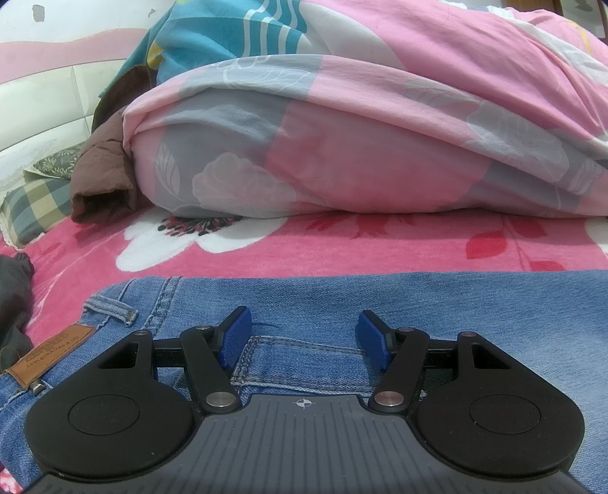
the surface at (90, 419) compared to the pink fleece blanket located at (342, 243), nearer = The surface at (90, 419)
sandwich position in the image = No sandwich visible
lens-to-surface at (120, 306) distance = 157 mm
